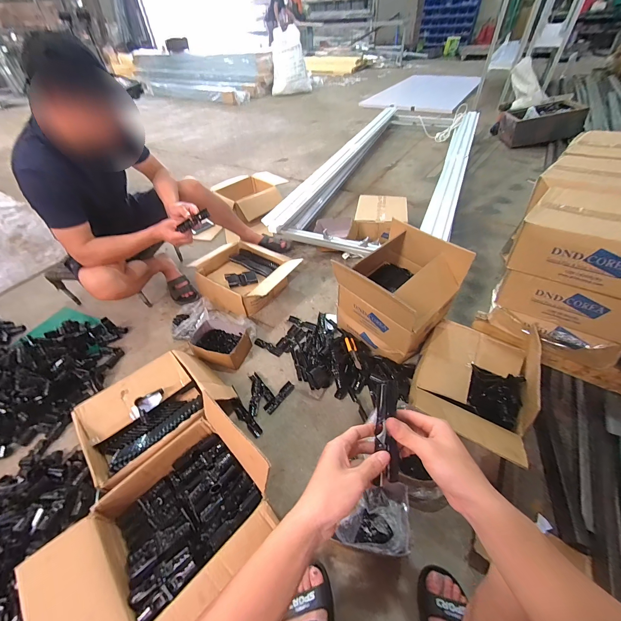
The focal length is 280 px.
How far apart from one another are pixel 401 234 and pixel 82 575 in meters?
1.204

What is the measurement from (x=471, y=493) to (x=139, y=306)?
1434 millimetres

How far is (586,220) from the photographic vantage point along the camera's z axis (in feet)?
2.267

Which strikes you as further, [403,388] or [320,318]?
[320,318]

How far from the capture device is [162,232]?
39.43 inches

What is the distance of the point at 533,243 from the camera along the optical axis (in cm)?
69.3

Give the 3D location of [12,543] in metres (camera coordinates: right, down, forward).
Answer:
(-0.706, 0.552, 0.669)

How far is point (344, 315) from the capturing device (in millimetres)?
1080

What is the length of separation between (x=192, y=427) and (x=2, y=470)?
589mm

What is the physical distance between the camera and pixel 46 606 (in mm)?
536

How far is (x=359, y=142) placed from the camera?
7.281 feet

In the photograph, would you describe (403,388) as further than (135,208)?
No

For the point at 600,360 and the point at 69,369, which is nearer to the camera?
the point at 600,360

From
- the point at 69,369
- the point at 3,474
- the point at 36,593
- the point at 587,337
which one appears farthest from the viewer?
the point at 69,369

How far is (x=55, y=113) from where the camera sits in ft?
2.650

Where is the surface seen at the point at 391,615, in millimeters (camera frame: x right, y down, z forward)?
(175, 662, 613)

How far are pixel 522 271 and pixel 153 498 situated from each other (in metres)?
1.154

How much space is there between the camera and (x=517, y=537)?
0.978 ft

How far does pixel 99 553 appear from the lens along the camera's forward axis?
1.982 ft

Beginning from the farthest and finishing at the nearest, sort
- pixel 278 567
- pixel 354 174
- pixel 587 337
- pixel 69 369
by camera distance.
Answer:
1. pixel 354 174
2. pixel 69 369
3. pixel 587 337
4. pixel 278 567

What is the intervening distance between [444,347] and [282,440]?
1.978ft

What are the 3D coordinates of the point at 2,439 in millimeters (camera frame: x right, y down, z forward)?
(-973, 406, 893)

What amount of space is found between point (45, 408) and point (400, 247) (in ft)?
4.385
